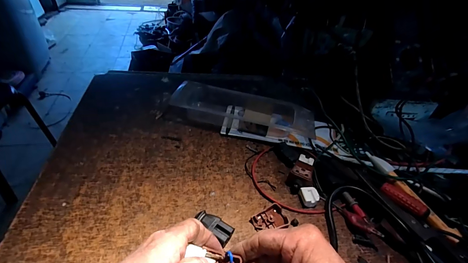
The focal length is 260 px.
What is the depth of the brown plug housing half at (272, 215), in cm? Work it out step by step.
Opposite edges: (253, 226), (281, 209)
Physical span ≈ 4.1 cm
Apparent span = √((281 - 253)² + (226 - 209)²) = 33 px
Depth = focal length · physical span / apparent span = 260 · 4.1 / 33 = 32.3 cm
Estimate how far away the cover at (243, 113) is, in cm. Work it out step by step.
Opposite edges: (170, 98), (315, 129)
Physical span ≈ 26.8 cm
Apparent span = √((315 - 170)² + (129 - 98)²) = 148 px
Depth = focal length · physical span / apparent span = 260 · 26.8 / 148 = 47.1 cm
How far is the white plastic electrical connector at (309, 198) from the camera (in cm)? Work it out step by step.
Opposite edges: (299, 195), (319, 195)
Physical span ≈ 2.7 cm
Apparent span = 319 - 299 = 20 px
Depth = focal length · physical span / apparent span = 260 · 2.7 / 20 = 35.1 cm
